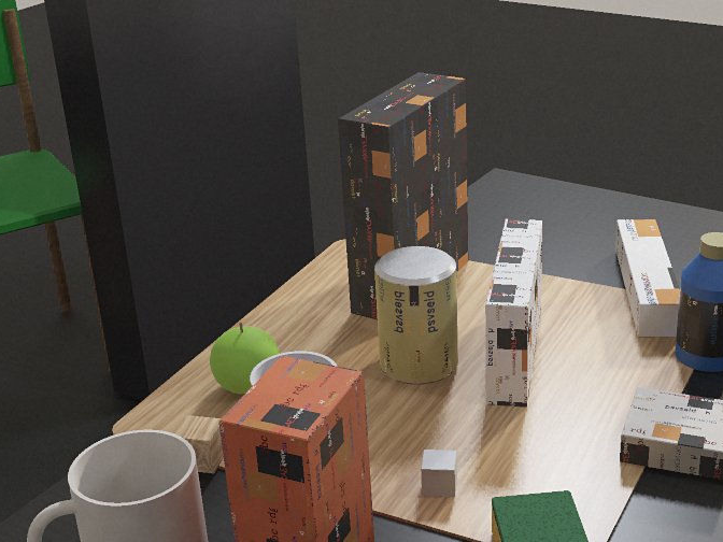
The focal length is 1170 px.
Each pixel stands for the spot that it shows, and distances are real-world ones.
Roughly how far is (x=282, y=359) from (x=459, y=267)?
0.474 m

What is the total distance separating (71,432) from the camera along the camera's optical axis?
8.783 ft

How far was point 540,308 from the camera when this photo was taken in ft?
3.871

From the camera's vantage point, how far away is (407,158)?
112.6 centimetres

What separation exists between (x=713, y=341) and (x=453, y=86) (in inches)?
14.21

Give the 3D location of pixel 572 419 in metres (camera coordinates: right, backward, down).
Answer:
(0.184, -1.015, 0.130)

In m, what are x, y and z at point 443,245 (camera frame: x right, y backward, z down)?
(0.087, -1.234, -0.027)

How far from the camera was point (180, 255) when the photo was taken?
107.37 inches

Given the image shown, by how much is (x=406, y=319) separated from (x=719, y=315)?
282mm

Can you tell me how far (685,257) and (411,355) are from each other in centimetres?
39.5

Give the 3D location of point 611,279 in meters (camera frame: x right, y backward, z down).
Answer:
(0.269, -1.248, 0.009)

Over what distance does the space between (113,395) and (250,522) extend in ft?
6.792

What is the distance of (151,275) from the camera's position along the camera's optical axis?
8.723 feet

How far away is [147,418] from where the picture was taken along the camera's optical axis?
105.5 centimetres

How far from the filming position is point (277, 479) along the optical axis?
777 millimetres

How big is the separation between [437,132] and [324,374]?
42.2 centimetres

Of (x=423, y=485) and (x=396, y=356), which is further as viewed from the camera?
(x=396, y=356)

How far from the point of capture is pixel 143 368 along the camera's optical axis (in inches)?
106.89

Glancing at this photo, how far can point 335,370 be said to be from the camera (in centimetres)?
82.3
